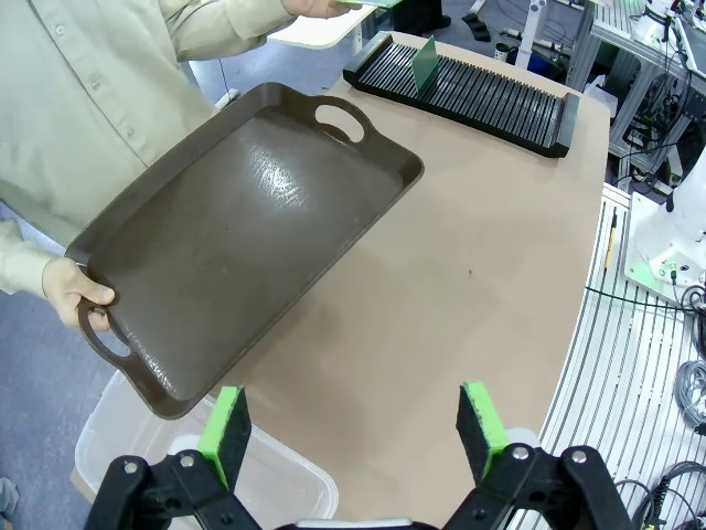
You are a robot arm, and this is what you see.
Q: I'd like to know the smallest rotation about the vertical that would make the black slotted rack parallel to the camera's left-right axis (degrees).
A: about 27°
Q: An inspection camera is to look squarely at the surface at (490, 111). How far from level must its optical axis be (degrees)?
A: about 89°
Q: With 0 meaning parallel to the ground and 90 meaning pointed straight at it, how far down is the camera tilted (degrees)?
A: about 63°
